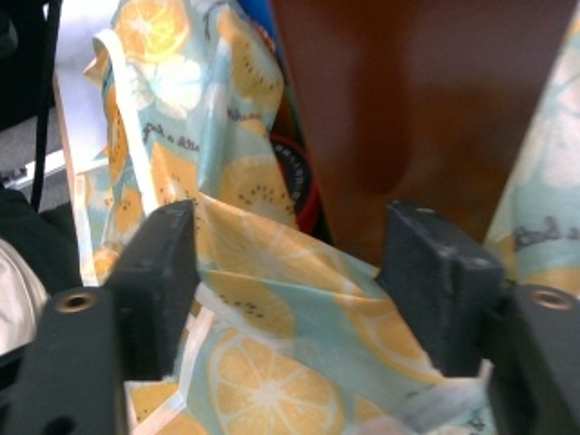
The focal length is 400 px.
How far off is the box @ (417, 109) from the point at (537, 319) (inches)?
They're about 2 inches apart.
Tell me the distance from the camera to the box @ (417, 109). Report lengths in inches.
Looks like 4 inches.
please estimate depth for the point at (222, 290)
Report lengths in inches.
The camera is 4 inches from the point at (222, 290).
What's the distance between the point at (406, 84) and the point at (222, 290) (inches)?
Just about 3 inches.
